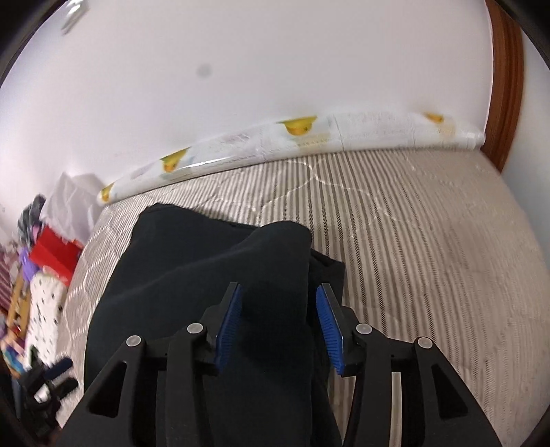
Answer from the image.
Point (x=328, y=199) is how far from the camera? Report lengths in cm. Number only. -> 27.3
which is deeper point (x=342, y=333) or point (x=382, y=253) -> point (x=382, y=253)
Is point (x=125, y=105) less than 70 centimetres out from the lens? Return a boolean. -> true
